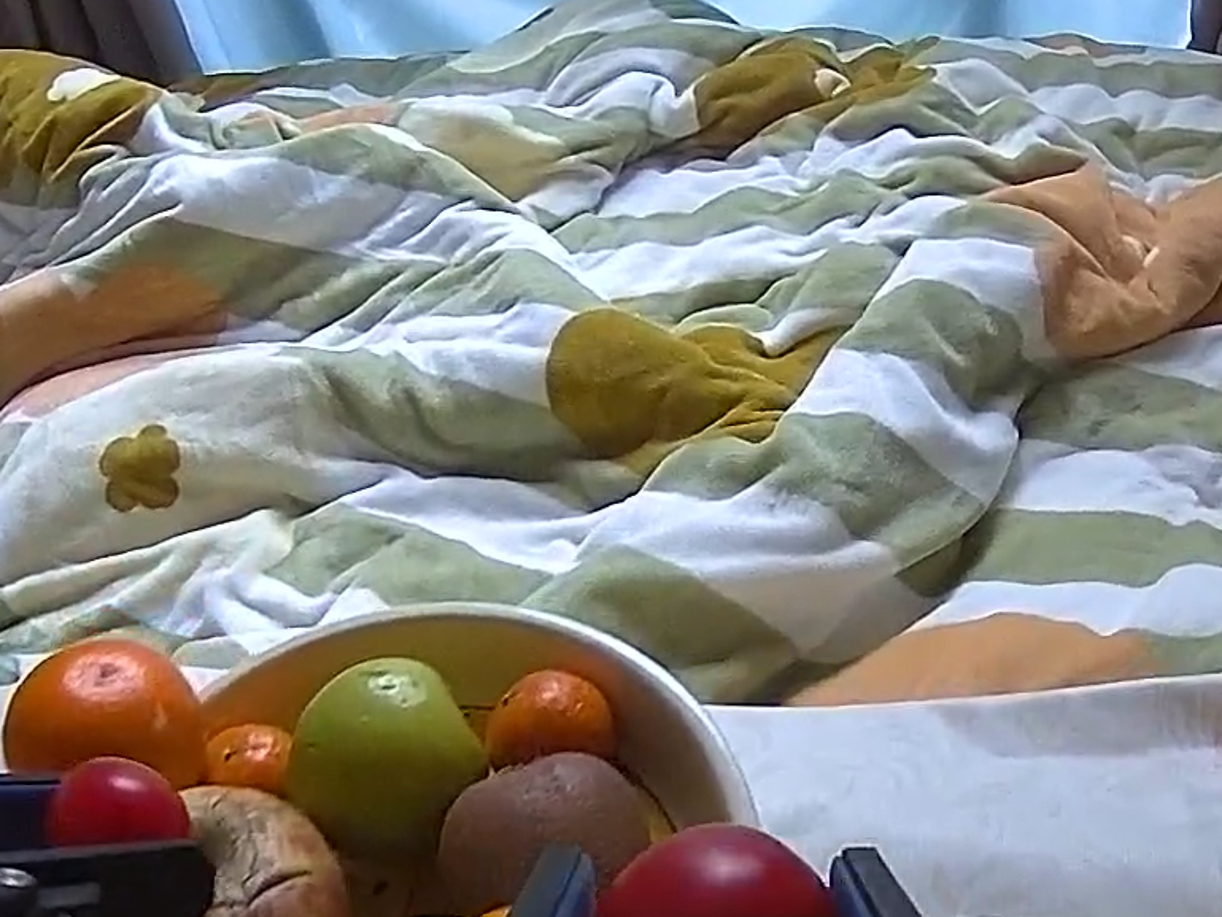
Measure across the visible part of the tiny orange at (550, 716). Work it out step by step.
True size: about 3.2 cm
Endpoints: (489, 721), (612, 712)
Size in the image = sqrt((612 - 489)^2 + (721 - 712)^2) = 123 px
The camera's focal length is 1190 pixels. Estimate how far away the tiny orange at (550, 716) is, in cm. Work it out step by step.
Distance from the camera = focal length * true size / size in the image = 1190 * 3.2 / 123 = 31.0 cm
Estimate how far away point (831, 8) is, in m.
1.278
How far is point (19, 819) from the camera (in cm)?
20.2
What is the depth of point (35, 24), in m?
1.210
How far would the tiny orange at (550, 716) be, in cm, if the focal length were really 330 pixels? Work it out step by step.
Distance from the camera = focal length * true size / size in the image = 330 * 3.2 / 123 = 8.6 cm
